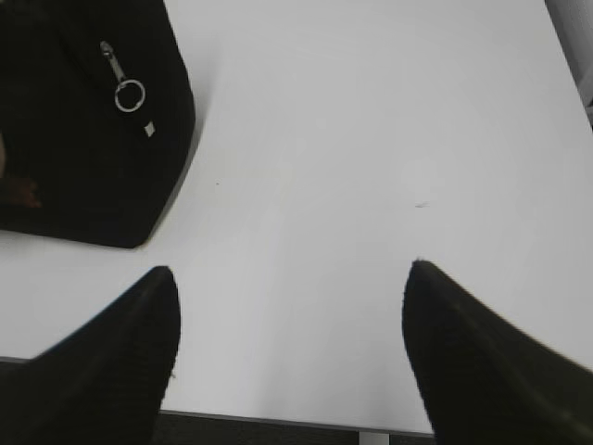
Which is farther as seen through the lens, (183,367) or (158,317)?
(183,367)

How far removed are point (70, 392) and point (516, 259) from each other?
375 mm

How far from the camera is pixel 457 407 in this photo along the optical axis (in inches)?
3.54

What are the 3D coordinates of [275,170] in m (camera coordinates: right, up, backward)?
(-0.021, 0.033, -0.419)

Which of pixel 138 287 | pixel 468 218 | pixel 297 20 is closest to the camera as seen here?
pixel 138 287

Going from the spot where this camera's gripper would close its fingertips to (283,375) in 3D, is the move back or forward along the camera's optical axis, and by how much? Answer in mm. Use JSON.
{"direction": "forward", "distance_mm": 199}

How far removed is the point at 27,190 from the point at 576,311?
16.39 inches

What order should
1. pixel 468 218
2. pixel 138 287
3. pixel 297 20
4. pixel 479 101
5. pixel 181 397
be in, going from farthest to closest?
1. pixel 297 20
2. pixel 479 101
3. pixel 468 218
4. pixel 181 397
5. pixel 138 287

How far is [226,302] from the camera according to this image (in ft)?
1.140

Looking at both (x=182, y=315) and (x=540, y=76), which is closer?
(x=182, y=315)

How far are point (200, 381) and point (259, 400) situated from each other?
0.043m

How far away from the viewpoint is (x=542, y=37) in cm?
53.6

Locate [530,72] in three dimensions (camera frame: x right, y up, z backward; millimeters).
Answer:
(254, 146, -502)

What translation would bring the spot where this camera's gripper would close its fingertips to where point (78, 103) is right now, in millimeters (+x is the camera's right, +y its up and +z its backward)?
(-130, 86, -151)

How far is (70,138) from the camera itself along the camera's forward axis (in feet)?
0.942

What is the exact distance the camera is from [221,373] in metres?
0.319

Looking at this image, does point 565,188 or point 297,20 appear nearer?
point 565,188

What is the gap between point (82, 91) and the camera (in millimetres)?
272

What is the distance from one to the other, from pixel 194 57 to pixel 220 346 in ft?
1.051

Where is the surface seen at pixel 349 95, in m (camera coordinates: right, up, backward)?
(0.054, 0.116, -0.477)

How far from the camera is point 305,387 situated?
1.035 ft

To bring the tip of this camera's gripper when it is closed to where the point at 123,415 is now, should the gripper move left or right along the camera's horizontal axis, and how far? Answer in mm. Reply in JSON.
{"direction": "left", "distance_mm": 31}

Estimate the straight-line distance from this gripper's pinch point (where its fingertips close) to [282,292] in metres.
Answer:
0.236

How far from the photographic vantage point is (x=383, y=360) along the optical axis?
32.8 cm

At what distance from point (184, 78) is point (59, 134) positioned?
137mm

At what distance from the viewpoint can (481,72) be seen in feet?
1.642

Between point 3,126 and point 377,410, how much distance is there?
0.299 metres
